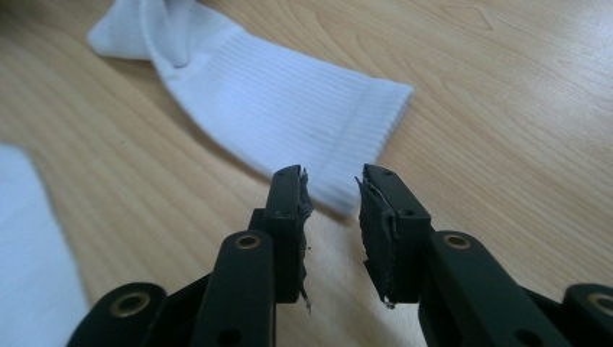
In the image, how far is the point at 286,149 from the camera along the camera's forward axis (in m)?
0.14

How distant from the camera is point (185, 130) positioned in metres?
0.15

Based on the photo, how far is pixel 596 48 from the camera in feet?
0.54

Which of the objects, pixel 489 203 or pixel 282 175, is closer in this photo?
pixel 282 175

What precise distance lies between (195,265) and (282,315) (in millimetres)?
40

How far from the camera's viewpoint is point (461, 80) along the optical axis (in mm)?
159

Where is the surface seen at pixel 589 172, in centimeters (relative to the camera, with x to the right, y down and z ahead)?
(12.0, 0.0, 13.3)

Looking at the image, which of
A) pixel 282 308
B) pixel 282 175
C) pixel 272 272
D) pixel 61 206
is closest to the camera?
pixel 272 272

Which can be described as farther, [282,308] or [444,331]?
[282,308]

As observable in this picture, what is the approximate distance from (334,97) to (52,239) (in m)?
0.14

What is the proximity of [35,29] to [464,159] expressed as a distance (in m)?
0.26

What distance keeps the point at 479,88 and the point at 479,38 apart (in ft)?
0.12

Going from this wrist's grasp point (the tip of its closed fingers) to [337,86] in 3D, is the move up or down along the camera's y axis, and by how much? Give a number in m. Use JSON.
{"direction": "up", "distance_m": 0.051}

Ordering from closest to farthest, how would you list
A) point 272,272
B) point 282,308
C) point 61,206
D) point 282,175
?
point 272,272
point 282,175
point 282,308
point 61,206

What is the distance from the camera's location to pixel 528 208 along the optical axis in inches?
5.00

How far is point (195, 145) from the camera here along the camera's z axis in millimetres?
150

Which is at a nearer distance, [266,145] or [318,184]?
[318,184]

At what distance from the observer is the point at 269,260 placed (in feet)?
0.21

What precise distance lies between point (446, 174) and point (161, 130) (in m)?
0.14

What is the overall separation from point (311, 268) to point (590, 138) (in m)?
0.14

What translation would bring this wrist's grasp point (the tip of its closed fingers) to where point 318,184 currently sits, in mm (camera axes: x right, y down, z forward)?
(-4, -2, 8)

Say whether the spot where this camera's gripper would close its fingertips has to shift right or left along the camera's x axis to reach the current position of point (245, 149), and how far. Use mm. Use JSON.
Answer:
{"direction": "left", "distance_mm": 37}

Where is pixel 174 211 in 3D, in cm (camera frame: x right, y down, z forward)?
(-5.7, 1.7, 13.5)

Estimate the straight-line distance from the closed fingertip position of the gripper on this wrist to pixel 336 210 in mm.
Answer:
14

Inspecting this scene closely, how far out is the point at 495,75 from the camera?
159 millimetres

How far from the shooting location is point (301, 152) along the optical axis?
144mm

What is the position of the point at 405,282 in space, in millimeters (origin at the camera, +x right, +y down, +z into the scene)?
(24, 27, 76)
